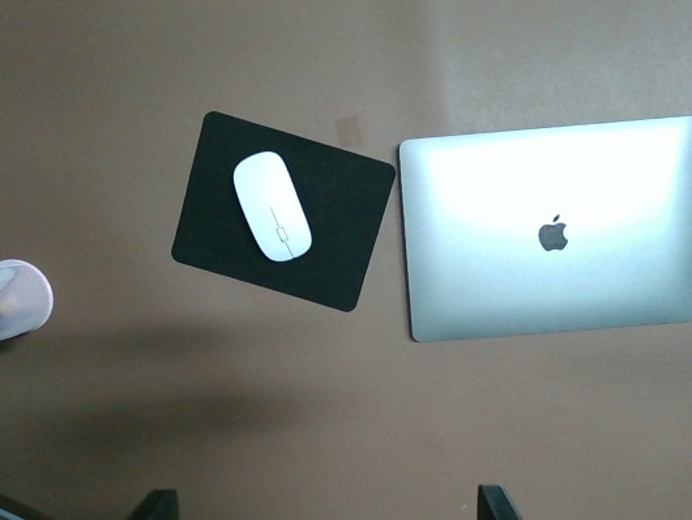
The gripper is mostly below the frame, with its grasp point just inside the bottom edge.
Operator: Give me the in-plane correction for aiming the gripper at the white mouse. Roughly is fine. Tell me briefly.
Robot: Roughly 9 cm to the left and 14 cm up.
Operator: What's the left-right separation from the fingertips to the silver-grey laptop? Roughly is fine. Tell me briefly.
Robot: Should be 21 cm to the right.
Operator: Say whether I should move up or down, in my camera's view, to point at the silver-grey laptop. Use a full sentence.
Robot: It has to go up to point at the silver-grey laptop.
